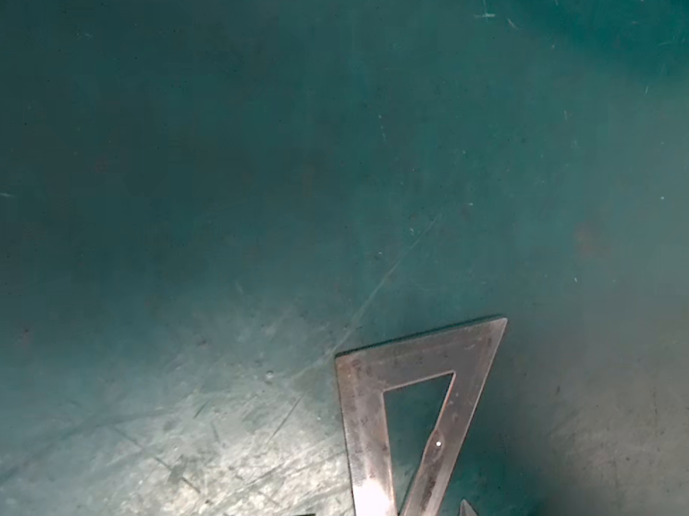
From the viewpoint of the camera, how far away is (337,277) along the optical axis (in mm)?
180

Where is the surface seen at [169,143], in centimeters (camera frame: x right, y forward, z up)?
(-4.6, 16.6, 2.9)

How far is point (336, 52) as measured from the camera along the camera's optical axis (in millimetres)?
176

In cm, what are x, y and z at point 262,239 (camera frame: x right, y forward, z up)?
(-2.3, 17.4, 0.5)

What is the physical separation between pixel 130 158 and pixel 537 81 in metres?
0.141

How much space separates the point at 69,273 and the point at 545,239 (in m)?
0.158

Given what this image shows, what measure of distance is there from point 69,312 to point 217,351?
0.125 feet

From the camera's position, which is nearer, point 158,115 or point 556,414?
point 158,115

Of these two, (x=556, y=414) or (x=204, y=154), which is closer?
(x=204, y=154)

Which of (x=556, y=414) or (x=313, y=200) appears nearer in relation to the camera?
(x=313, y=200)

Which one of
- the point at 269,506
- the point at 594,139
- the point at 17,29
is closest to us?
the point at 17,29

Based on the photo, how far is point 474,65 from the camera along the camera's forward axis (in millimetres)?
188

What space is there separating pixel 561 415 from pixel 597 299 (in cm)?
5.2

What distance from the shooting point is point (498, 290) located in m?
0.197

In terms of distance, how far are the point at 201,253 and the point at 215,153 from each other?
28 mm

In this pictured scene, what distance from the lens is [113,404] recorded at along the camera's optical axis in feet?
0.548

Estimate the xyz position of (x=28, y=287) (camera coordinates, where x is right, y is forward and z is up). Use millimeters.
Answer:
(-79, 161, -8)

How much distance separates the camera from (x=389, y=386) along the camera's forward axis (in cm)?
18.7

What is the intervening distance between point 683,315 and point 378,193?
0.171m

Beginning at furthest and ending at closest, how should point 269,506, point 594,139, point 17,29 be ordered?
1. point 594,139
2. point 269,506
3. point 17,29

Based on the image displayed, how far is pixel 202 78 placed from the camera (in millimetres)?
167

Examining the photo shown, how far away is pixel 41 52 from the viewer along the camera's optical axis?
15.8cm

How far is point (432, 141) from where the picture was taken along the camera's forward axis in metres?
0.186
